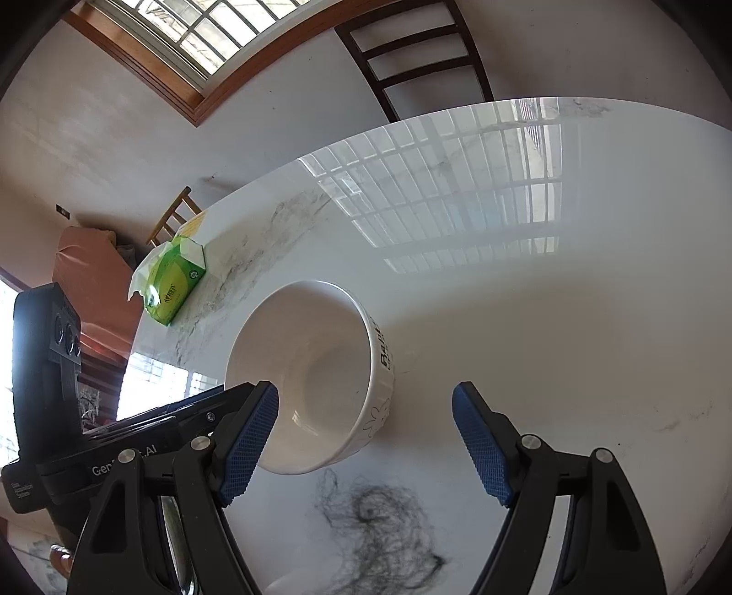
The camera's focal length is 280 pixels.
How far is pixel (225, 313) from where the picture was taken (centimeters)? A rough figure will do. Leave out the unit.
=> 31
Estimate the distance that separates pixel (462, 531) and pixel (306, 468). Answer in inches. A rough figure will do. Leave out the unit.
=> 4
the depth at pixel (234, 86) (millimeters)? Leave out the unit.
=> 649
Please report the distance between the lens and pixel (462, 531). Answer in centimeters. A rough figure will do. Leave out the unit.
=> 12
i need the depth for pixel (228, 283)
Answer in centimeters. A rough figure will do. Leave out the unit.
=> 34
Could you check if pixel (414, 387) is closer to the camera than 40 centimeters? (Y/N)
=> Y
